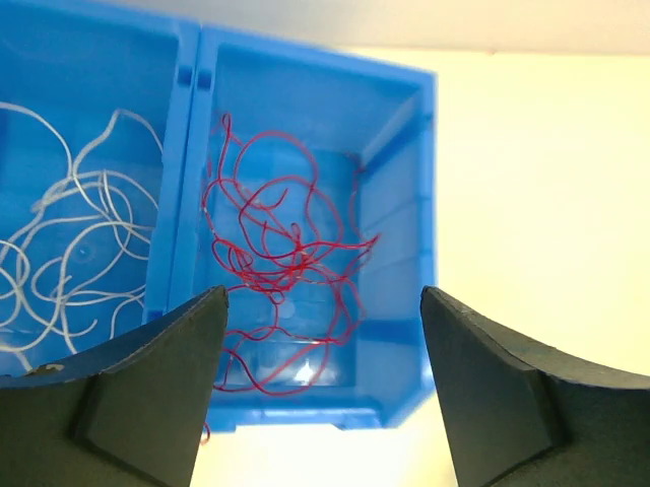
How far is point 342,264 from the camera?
13.34 inches

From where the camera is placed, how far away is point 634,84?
478 millimetres

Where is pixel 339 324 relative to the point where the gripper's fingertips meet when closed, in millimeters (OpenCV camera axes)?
(12, 44, 179)

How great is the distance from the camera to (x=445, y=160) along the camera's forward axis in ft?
1.28

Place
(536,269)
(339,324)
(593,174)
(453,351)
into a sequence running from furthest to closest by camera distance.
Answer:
(593,174), (536,269), (339,324), (453,351)

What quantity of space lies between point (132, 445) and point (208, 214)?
252 millimetres

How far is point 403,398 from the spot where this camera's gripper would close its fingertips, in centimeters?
13.1

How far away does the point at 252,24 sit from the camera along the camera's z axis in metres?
0.34

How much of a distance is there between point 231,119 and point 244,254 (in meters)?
0.11

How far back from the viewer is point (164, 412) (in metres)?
0.09

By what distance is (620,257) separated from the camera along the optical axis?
0.42 m

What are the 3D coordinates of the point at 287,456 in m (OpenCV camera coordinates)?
(-0.030, 0.156, 0.300)

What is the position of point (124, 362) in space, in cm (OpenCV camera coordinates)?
(-4.0, 2.2, 7.9)

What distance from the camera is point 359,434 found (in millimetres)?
316

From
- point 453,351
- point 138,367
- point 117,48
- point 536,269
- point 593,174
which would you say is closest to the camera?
point 138,367

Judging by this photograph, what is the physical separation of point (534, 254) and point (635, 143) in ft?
0.69

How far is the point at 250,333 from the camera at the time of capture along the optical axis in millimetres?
310

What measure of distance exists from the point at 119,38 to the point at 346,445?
0.32 m

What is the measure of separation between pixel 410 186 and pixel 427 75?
0.243 ft

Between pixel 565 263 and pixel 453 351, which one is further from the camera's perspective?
pixel 565 263

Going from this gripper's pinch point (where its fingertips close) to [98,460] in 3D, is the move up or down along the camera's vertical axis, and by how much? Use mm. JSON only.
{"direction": "down", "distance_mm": 19}

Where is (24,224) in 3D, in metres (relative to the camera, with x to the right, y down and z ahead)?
(-0.217, -0.018, 0.283)

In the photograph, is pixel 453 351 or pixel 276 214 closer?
pixel 453 351

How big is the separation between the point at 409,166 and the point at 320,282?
0.12 metres

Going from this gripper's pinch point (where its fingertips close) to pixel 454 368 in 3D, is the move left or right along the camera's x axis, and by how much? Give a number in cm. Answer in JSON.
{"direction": "right", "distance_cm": 3.8}

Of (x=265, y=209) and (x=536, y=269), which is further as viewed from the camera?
(x=536, y=269)

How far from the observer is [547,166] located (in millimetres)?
421
